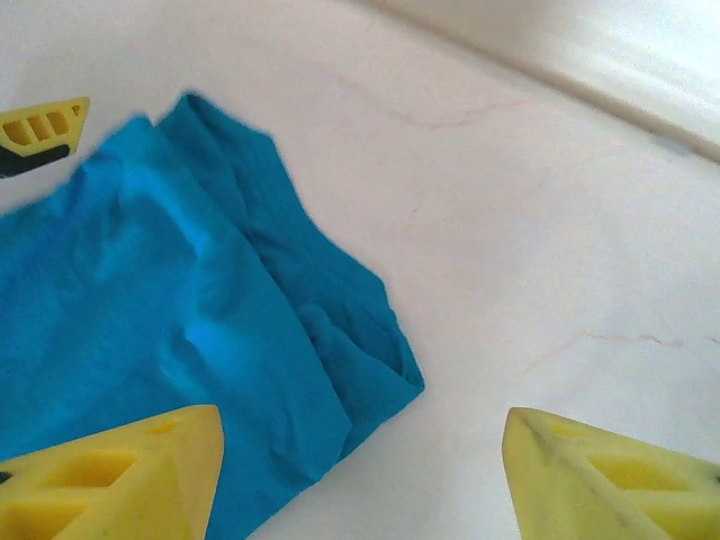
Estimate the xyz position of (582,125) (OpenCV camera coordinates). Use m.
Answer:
(0.157, -0.101, 0.308)

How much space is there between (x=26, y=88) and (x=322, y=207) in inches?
10.27

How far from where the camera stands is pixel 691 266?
10.60 inches

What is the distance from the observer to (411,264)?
278 mm

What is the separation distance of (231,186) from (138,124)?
7.1 cm

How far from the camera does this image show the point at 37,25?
365 millimetres

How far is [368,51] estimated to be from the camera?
13.37 inches

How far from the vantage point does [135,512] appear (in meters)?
0.06

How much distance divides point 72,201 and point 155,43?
0.503ft

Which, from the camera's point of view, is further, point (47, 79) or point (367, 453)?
point (47, 79)

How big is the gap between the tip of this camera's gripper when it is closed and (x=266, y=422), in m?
0.16

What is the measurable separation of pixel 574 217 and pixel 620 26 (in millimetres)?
120

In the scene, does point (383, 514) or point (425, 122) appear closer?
point (383, 514)

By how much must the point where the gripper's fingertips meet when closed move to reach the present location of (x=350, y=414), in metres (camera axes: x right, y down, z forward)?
(-0.005, 0.045, 0.147)

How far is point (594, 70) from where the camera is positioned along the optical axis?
303 mm

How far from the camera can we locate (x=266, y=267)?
26.5cm

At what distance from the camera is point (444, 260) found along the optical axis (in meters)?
0.28

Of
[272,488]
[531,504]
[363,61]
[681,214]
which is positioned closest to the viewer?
[531,504]

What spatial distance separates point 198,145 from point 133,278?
0.315ft

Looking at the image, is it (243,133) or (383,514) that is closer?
(383,514)

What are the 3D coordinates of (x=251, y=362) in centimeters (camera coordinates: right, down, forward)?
(-5.9, 5.1, 24.4)

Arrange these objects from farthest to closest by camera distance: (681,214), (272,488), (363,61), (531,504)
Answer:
(363,61) → (681,214) → (272,488) → (531,504)

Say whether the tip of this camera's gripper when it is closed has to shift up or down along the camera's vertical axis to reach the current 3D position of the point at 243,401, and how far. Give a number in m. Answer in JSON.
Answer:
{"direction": "down", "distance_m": 0.038}

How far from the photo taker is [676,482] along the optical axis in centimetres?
6.5

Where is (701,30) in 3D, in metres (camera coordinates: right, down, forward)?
(0.194, -0.135, 0.248)

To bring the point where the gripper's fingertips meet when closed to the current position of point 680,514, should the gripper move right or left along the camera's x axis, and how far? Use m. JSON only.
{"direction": "right", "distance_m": 0.042}

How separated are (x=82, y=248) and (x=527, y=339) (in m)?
0.28
